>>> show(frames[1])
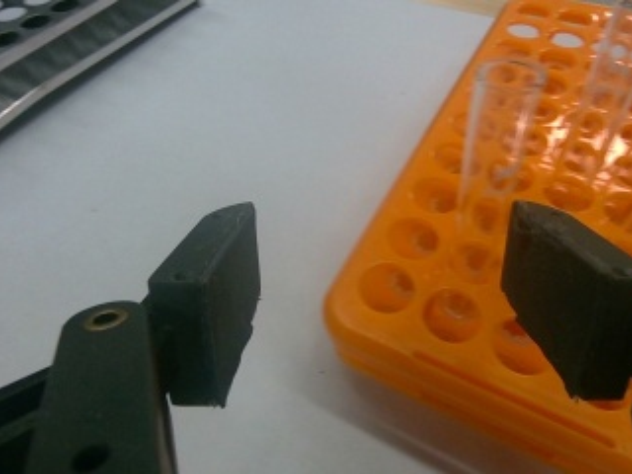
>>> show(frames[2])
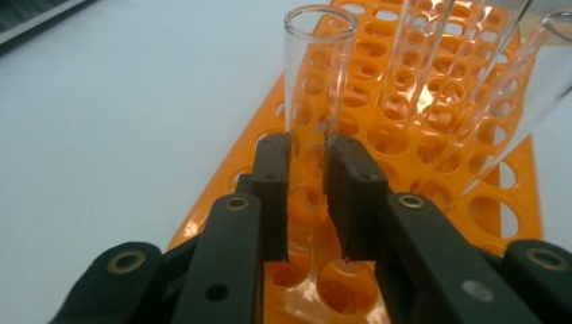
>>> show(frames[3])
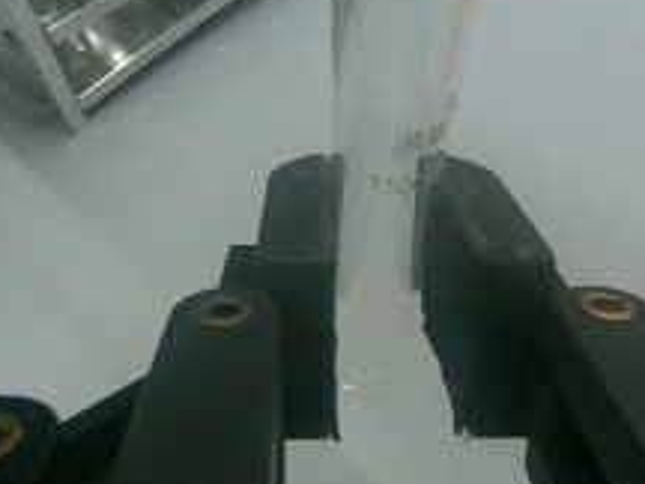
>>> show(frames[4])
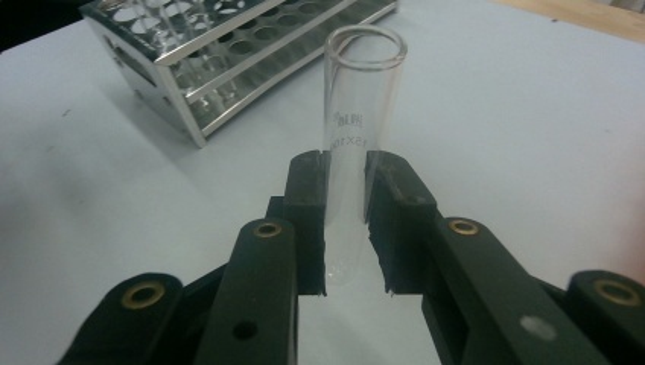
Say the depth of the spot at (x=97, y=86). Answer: 29.2cm
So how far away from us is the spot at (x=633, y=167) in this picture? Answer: 20.3cm
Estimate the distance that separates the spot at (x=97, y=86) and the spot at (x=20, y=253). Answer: 16.0cm
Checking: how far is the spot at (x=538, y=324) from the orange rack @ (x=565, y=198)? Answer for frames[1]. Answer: 9.3cm
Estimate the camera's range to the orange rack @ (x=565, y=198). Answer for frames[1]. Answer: 15.6cm
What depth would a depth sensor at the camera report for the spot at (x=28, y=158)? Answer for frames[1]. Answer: 27.5cm
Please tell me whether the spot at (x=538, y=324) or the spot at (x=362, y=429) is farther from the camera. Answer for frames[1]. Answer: the spot at (x=362, y=429)
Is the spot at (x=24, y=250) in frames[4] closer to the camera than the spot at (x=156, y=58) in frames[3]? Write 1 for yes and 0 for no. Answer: 1
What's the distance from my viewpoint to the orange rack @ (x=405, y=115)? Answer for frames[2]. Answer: 14.1cm
